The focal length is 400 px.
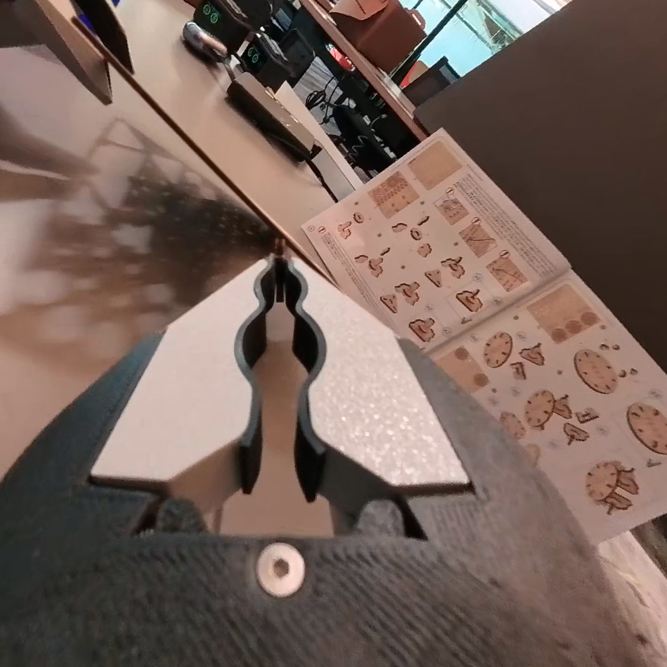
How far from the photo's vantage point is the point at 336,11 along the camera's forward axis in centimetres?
191.3

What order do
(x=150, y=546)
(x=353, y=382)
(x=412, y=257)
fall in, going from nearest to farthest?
(x=150, y=546), (x=353, y=382), (x=412, y=257)

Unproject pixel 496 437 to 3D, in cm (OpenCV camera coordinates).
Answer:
(2.8, 1.8, 7.8)

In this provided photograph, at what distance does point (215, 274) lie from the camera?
0.878 ft

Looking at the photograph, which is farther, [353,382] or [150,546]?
[353,382]

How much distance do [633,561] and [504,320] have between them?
387 millimetres

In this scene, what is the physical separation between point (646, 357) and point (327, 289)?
33.3 centimetres

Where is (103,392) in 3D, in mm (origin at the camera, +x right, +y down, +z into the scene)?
(-46, 12, 76)

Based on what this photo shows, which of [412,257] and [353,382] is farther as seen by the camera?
[412,257]

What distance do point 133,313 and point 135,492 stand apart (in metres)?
0.163

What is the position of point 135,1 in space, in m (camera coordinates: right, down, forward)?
(-0.244, -0.412, 0.424)

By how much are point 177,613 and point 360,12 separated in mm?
2472

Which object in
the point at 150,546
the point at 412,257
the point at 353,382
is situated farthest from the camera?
the point at 412,257

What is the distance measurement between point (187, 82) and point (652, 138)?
0.456 metres

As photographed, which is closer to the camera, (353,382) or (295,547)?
(295,547)

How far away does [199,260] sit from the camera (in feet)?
0.859

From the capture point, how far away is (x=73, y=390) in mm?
159

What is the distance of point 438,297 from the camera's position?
1.237 feet

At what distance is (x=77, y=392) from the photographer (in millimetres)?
160

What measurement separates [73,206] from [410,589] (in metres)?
0.244

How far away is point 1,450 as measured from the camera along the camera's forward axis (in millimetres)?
131

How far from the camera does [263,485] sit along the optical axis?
0.686ft

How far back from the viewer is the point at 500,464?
2.89 inches
